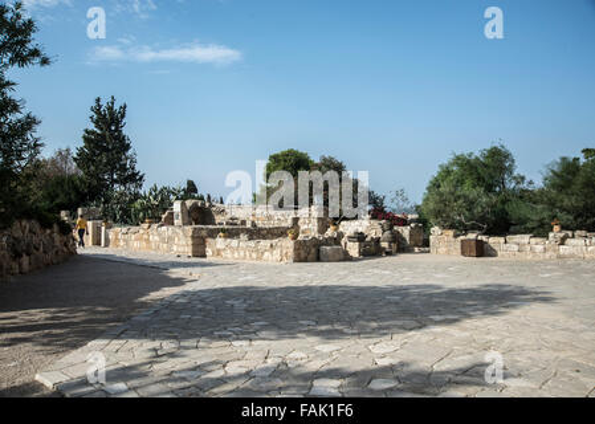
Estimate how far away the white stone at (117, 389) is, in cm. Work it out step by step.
Edge pixels: (103, 390), (128, 388)
True size ≈ 19.6 cm
Size in pixels = √((128 − 103)² + (390 − 388)²) = 25 px
Focal length ≈ 430 px
Depth = focal length × true size ÷ size in pixels = 430 × 19.6 ÷ 25 = 337.1 cm
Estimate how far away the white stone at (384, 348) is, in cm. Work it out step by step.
Edge pixels: (369, 350), (399, 345)
True size ≈ 30.5 cm
Size in pixels = √((399 − 369)² + (350 − 345)²) = 30 px
Depth = focal length × true size ÷ size in pixels = 430 × 30.5 ÷ 30 = 437.2 cm
